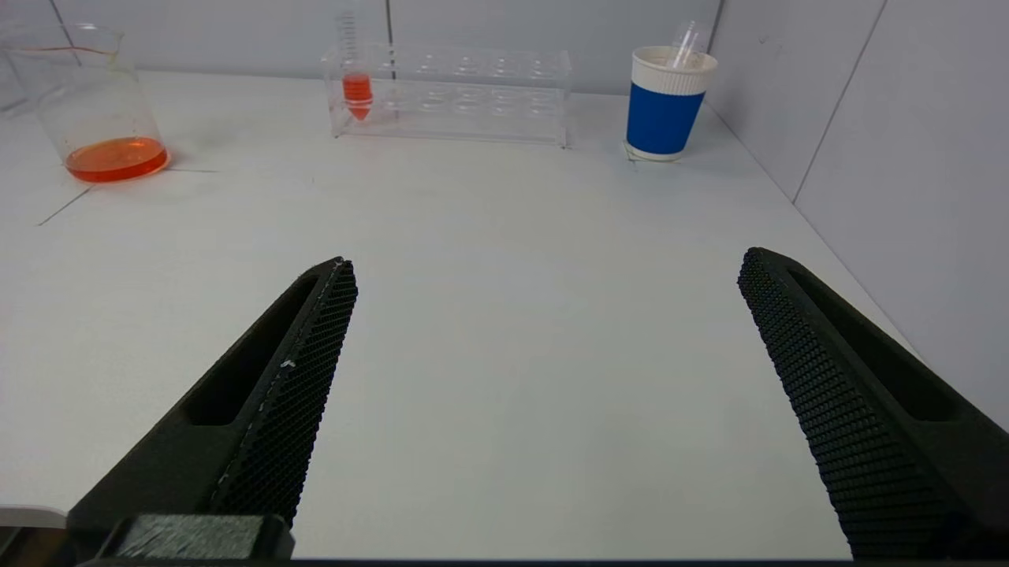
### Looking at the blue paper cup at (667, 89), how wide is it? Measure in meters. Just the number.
0.063

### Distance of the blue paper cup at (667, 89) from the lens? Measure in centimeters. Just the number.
45.4

